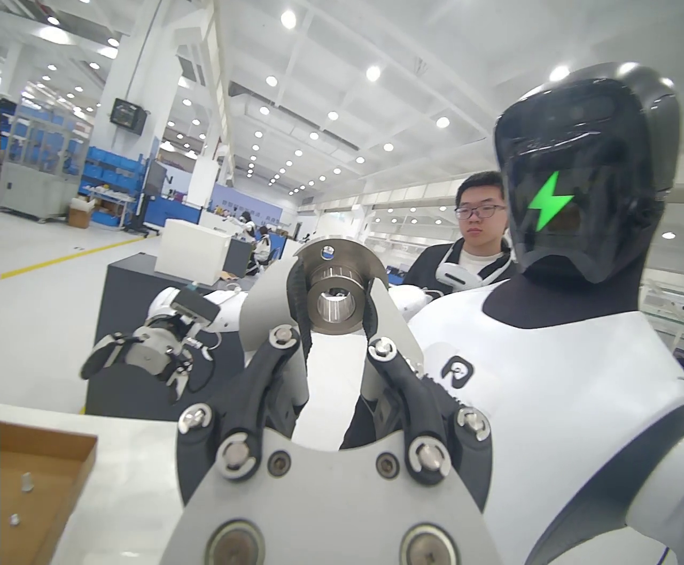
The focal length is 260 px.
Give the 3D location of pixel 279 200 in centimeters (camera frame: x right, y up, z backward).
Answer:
(-153.0, 239.8, -718.6)

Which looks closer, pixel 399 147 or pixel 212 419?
pixel 212 419

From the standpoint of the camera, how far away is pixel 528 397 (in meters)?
0.221

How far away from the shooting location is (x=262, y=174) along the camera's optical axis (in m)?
7.202

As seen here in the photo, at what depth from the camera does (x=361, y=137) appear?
6343 mm

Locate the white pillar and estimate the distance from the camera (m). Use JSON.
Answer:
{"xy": [150, 80], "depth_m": 4.264}

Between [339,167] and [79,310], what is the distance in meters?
6.849

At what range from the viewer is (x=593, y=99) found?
203 millimetres

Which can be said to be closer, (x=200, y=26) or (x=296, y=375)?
(x=296, y=375)

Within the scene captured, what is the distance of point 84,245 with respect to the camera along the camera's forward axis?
385.2 centimetres

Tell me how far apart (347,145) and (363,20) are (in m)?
3.616

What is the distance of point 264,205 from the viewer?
22.471 feet

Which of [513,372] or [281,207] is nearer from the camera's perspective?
[513,372]

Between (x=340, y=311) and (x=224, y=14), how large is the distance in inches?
251.83

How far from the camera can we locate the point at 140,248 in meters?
4.850

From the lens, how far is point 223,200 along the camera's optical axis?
658.4cm

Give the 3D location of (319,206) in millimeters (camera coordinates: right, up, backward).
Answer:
(-399, 2253, -7228)

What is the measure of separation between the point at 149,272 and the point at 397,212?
23.684 feet
